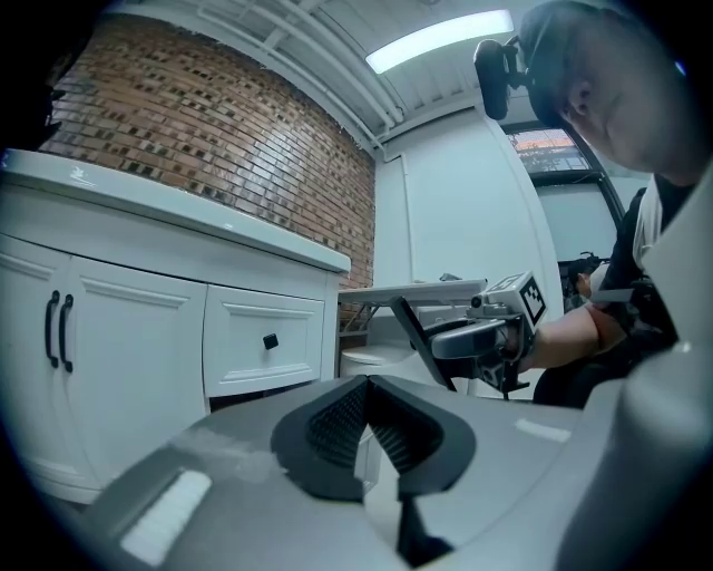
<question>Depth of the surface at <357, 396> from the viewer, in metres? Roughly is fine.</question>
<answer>approximately 0.09 metres</answer>
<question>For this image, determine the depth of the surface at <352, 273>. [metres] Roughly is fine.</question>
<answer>approximately 1.27 metres</answer>
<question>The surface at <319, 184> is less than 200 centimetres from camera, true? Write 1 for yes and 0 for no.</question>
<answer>1</answer>
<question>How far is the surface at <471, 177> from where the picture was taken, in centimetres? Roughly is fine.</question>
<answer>approximately 106 centimetres</answer>
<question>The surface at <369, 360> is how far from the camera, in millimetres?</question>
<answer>approximately 721 millimetres</answer>
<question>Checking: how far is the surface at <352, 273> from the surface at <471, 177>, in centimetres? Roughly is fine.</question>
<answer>approximately 124 centimetres</answer>
